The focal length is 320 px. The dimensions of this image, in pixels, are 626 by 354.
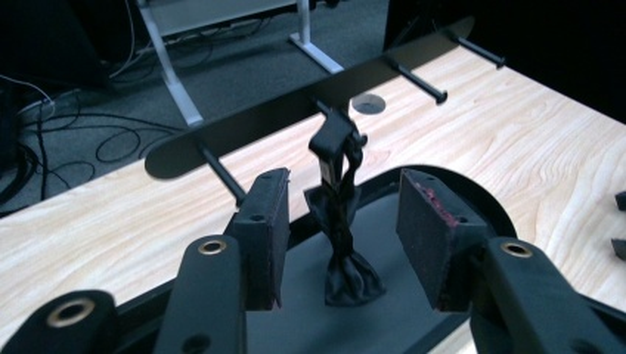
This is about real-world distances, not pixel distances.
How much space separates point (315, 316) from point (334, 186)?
0.15 m

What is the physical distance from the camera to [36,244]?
1.084ft

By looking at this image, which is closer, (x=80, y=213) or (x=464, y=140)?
(x=80, y=213)

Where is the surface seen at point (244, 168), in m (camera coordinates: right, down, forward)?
(-0.084, -0.010, 0.392)

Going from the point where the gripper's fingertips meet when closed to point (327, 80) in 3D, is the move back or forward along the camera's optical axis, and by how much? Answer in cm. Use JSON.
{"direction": "forward", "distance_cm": 6.1}

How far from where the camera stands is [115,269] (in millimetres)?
312

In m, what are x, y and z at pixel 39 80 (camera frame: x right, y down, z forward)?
(-1.214, -0.430, 1.407)

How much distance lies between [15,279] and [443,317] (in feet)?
1.32

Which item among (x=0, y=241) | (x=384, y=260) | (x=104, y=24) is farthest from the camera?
(x=104, y=24)

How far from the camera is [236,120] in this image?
0.503 feet

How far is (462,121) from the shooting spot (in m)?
0.44

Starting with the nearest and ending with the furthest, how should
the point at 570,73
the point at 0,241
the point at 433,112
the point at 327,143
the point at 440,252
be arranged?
1. the point at 440,252
2. the point at 327,143
3. the point at 0,241
4. the point at 433,112
5. the point at 570,73

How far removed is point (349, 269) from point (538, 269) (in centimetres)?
19.7

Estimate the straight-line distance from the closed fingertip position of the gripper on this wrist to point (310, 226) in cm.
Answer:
21.5

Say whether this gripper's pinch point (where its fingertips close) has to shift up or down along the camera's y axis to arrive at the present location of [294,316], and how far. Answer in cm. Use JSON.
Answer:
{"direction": "down", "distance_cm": 11.4}

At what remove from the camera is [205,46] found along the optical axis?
1.83 m

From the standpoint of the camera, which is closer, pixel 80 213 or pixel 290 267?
pixel 290 267

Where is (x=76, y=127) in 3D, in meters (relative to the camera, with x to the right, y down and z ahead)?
(-1.042, -0.219, 1.395)

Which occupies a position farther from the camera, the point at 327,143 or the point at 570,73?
the point at 570,73

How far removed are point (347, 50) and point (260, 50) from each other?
49.0cm

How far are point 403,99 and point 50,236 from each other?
46.9cm

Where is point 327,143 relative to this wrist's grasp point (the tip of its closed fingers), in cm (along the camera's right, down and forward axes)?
(-0.3, -2.4, 4.8)

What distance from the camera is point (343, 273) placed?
24.9 cm

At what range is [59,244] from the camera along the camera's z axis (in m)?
0.33

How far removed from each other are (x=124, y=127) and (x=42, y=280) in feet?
4.17

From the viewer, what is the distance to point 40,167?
1.25 m

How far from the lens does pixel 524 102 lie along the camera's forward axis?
0.47 metres
